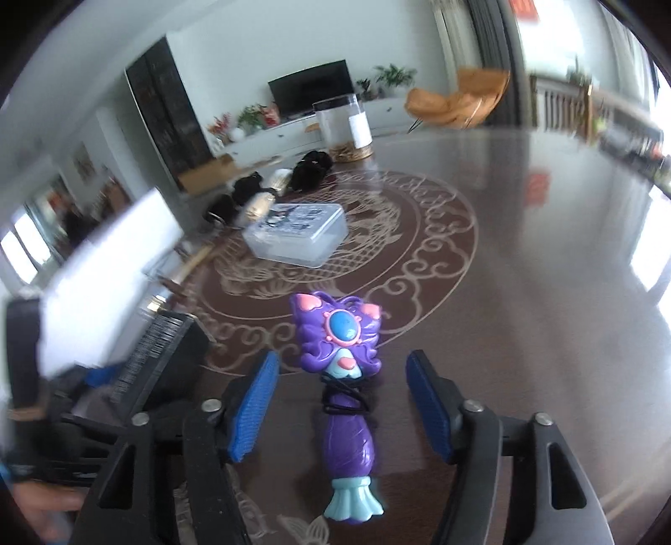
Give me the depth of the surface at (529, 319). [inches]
5.1
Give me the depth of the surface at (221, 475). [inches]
1.8
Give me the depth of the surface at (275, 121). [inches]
94.2
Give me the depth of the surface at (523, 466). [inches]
2.0
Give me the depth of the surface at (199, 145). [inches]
100.3
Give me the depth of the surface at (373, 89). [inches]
83.3
